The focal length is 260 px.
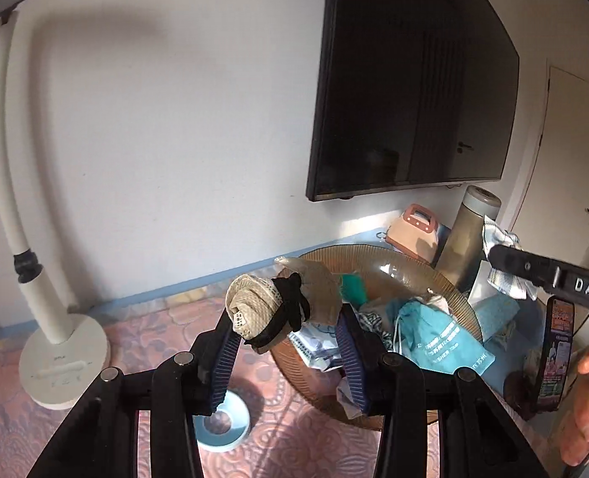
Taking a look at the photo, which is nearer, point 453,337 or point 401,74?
point 453,337

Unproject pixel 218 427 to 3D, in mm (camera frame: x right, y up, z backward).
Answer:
(-73, -186, -196)

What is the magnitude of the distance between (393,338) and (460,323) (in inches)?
4.57

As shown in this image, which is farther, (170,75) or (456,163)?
(456,163)

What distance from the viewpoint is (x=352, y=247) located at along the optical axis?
0.367 metres

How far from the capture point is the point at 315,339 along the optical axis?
22.1 centimetres

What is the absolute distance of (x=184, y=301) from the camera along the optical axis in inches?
13.23

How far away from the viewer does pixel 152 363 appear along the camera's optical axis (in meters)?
0.240

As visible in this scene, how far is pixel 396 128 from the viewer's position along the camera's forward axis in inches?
12.47

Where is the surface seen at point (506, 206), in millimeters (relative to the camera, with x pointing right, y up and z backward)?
(1779, 284, -1604)

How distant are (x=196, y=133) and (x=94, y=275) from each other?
0.809 feet

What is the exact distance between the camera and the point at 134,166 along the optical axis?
260 mm

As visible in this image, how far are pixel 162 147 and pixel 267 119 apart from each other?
0.475 feet

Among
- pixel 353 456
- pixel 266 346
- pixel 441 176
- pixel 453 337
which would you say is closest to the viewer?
pixel 266 346

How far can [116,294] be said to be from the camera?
1.048ft

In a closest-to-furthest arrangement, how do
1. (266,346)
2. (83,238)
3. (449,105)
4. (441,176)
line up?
(266,346)
(83,238)
(449,105)
(441,176)

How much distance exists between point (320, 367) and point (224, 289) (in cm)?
20.8

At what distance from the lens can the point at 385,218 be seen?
598 millimetres

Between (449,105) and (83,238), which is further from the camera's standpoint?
(449,105)

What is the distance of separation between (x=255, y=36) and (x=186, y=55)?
9.1 cm

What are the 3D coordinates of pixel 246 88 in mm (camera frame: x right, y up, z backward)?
(-60, 194, -286)

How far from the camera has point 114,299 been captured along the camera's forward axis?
12.62 inches

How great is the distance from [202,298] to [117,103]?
0.933 ft
